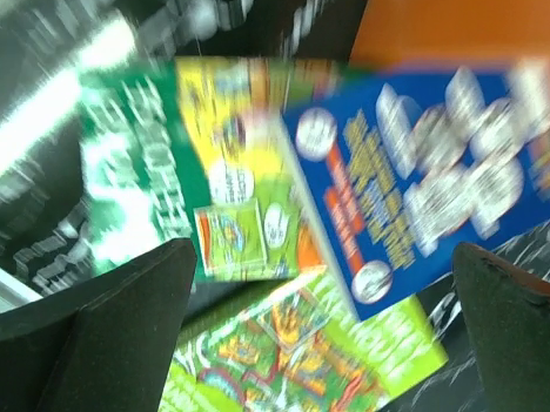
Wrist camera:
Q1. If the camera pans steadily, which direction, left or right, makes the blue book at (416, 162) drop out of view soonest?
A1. Left.

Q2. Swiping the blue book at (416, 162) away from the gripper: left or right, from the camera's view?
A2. Right.

